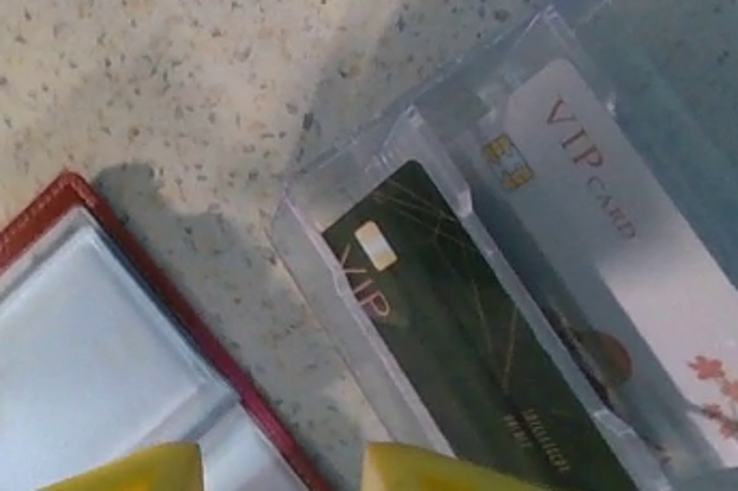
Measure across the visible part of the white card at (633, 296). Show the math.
Physical size ≈ 2.8 cm
Edge pixels: (594, 325), (705, 244)
Size in pixels = √((705 − 594)² + (325 − 244)²) = 137 px
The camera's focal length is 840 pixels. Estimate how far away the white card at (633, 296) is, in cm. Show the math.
Depth = focal length × physical size / size in pixels = 840 × 2.8 / 137 = 17.2 cm
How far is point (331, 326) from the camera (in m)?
0.227
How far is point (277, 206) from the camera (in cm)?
23.2
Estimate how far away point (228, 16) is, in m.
0.240
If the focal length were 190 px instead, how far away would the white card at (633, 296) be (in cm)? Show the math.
Depth = focal length × physical size / size in pixels = 190 × 2.8 / 137 = 3.9 cm
